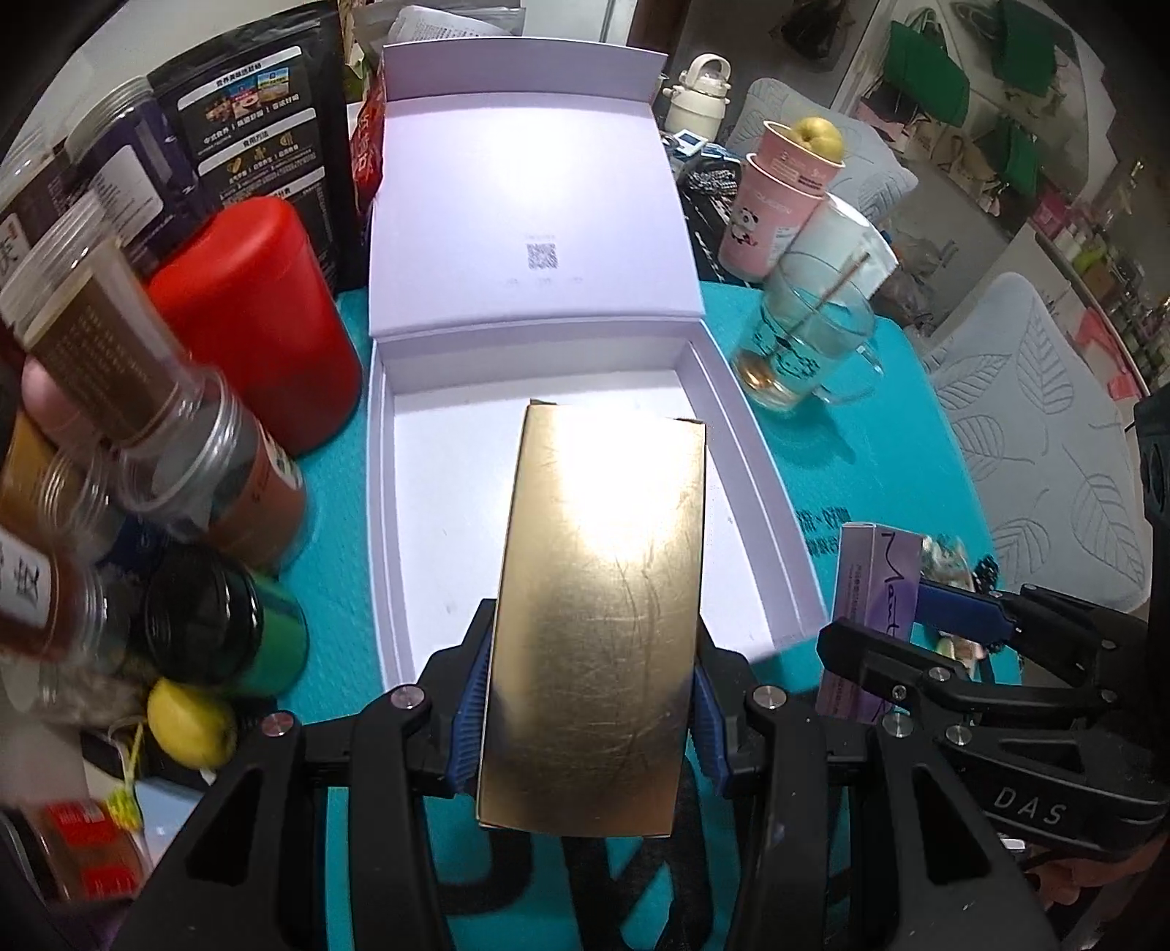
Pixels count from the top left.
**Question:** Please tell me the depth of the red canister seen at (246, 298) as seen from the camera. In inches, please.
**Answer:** Looks like 6.0 in.

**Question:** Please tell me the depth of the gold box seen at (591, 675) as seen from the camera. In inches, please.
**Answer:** Looks like 3.5 in.

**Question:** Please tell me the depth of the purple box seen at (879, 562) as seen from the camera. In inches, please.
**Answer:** Looks like 5.0 in.

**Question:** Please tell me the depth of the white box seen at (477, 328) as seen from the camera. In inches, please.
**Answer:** Looks like 9.9 in.

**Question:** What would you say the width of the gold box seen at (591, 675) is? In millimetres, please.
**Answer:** Approximately 43 mm.

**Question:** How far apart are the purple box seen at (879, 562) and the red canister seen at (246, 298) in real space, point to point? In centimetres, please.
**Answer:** The distance is about 28.5 cm.

